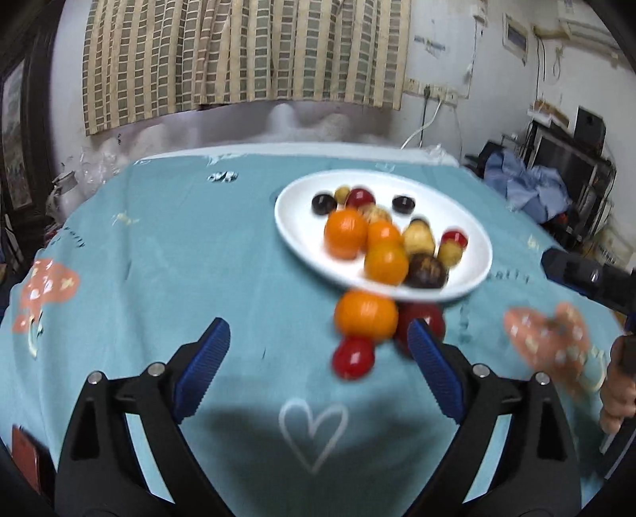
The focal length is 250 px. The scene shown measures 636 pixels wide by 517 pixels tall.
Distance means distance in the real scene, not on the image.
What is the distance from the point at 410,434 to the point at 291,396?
0.270ft

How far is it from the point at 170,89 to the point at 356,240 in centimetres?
95.9

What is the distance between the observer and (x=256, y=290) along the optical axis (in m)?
0.206

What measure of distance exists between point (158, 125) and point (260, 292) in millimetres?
1093

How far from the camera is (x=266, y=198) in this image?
33.6 cm

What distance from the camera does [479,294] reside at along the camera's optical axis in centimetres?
21.2

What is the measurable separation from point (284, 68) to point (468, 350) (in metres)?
1.068

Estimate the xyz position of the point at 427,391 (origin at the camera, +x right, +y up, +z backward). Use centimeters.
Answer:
(7.7, -9.8, -13.9)

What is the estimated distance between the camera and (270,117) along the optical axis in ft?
3.037

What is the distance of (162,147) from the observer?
34.98 inches

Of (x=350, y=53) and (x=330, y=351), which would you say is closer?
(x=330, y=351)

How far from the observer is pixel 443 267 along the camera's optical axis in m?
0.200

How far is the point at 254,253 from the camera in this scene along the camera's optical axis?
24.3 centimetres

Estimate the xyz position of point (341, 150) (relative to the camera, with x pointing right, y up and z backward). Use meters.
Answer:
(0.057, 0.244, -0.552)

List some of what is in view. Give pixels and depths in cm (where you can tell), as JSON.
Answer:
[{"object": "small red fruit", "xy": [353, 356], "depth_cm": 14.2}, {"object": "dark red fruit", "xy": [432, 315], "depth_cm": 15.4}, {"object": "teal table", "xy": [159, 246], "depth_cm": 23.6}, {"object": "loose orange", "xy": [365, 315], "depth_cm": 15.2}, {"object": "white plate", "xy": [294, 222]}]

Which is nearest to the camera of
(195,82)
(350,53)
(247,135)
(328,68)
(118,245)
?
(118,245)

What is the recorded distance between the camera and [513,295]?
20.8cm

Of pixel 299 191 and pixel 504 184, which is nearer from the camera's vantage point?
pixel 299 191
